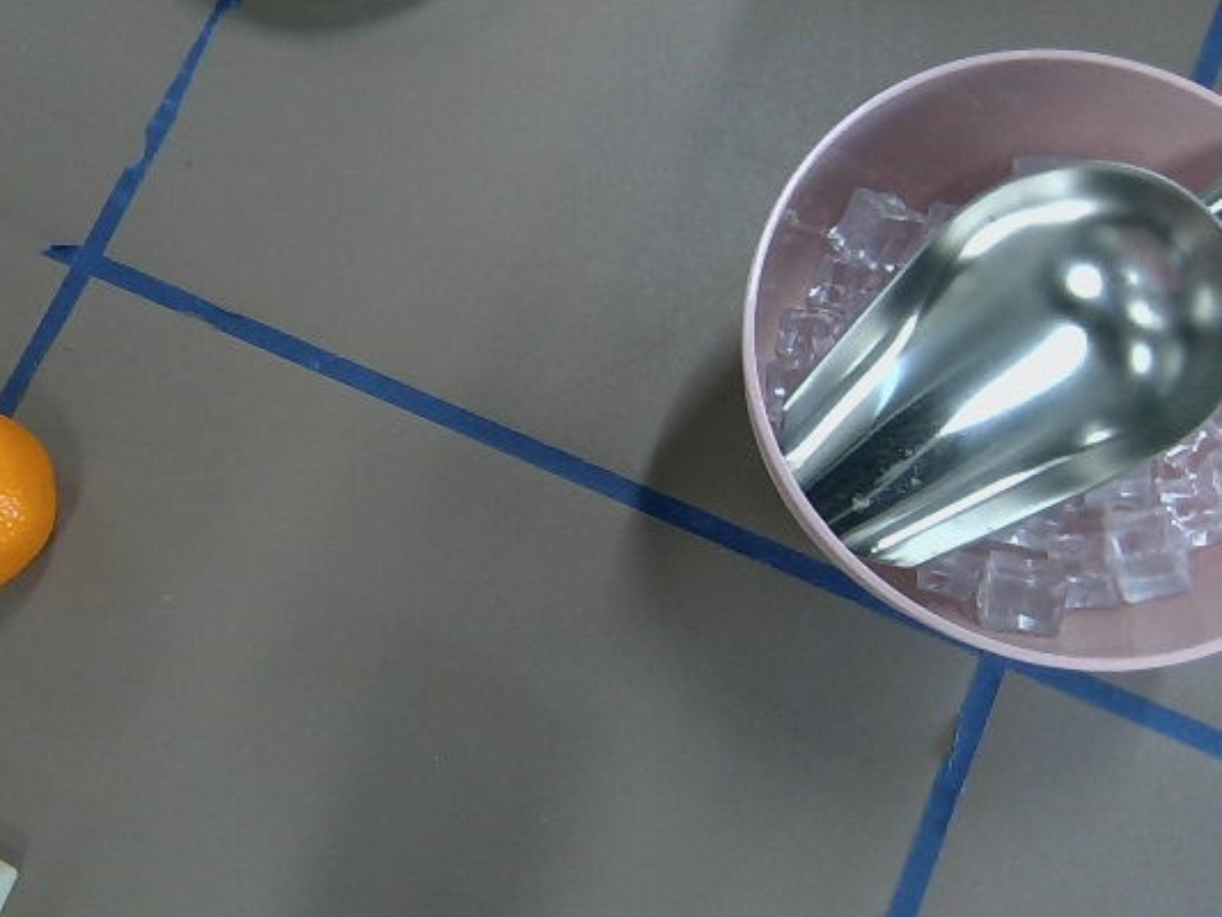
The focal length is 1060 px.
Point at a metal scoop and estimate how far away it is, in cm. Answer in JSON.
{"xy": [1042, 351], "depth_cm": 34.8}
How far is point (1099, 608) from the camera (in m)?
0.363
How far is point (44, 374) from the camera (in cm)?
45.0
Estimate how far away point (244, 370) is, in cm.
44.6
